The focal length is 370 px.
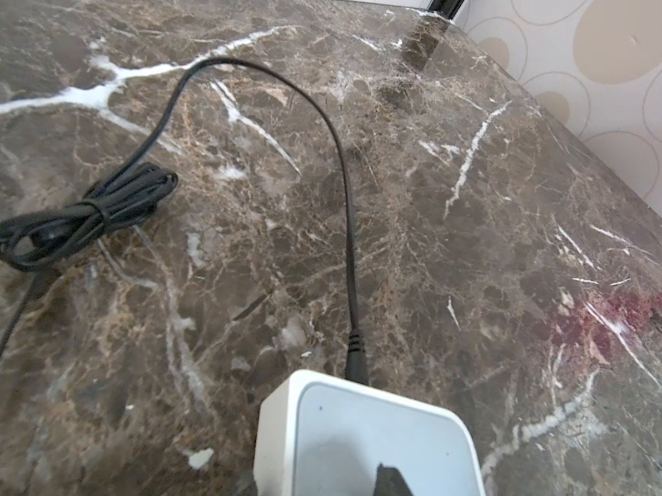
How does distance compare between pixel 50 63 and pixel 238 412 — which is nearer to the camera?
pixel 238 412

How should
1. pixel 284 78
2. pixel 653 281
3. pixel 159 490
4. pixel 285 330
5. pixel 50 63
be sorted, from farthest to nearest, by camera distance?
1. pixel 653 281
2. pixel 284 78
3. pixel 50 63
4. pixel 285 330
5. pixel 159 490

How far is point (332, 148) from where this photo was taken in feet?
0.75

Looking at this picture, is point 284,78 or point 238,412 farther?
point 284,78

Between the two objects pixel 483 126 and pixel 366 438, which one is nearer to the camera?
pixel 366 438

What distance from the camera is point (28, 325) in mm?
104

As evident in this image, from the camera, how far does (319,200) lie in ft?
0.64

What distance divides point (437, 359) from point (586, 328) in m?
0.13

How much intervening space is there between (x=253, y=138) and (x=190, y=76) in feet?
0.16

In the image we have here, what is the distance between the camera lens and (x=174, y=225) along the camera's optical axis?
147mm

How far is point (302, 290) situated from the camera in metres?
0.16

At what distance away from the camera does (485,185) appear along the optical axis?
29.2 cm

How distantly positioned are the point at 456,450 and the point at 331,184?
0.447ft

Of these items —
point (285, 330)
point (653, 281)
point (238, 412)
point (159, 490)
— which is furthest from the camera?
point (653, 281)

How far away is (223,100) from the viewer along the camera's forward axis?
0.21m

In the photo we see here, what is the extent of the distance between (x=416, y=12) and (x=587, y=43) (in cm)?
22.6

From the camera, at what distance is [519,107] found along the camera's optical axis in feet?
1.45

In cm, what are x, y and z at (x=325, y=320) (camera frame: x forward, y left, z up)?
(15.3, 0.3, -2.8)

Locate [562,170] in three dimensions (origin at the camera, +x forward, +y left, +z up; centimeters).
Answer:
(38.8, -22.9, 7.1)

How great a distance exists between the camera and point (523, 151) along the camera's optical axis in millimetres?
368

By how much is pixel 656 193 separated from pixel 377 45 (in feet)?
1.38

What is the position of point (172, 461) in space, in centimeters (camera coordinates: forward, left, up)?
(10.0, 4.5, -5.7)
